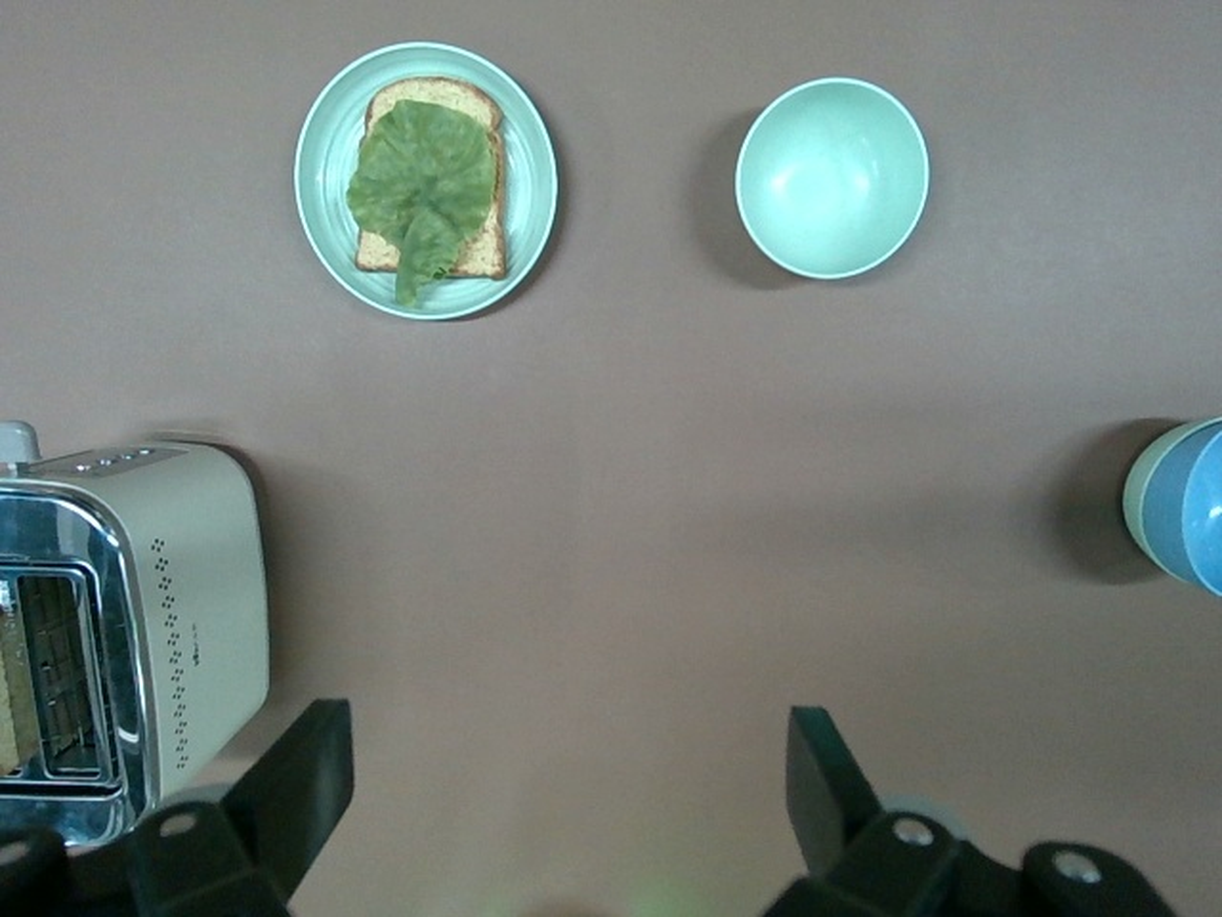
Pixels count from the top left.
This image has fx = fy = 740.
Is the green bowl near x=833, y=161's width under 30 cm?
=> Yep.
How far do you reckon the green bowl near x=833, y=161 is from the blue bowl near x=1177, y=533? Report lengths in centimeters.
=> 36.6 cm.
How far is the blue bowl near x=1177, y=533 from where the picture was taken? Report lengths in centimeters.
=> 52.4 cm.
